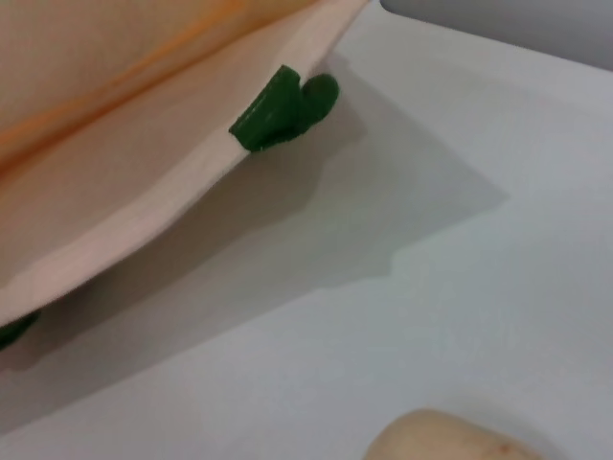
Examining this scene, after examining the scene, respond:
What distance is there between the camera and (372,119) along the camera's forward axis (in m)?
0.39

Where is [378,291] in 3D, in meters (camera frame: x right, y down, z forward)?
(0.032, 0.029, 0.282)

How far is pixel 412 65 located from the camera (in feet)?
1.41

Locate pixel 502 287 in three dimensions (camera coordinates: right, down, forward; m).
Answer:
(0.088, 0.026, 0.270)

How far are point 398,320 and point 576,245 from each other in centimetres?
9.2

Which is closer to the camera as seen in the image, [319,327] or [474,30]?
[319,327]

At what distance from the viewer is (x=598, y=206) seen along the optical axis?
0.956 feet

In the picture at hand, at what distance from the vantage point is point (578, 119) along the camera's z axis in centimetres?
34.1

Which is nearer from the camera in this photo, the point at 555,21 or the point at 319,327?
the point at 319,327

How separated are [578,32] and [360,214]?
0.23 meters

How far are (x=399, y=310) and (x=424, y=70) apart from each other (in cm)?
21.8

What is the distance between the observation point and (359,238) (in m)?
0.31

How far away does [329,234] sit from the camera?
12.51 inches

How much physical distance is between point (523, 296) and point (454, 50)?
0.23m

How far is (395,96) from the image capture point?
0.40 meters

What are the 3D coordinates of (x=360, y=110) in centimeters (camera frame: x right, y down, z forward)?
(3.3, -8.3, 40.1)

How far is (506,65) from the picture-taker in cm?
40.0

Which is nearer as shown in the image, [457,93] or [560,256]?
[560,256]

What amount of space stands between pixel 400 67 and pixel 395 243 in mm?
183

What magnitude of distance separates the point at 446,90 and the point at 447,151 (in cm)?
6.9

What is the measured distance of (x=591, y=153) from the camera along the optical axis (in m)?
0.32
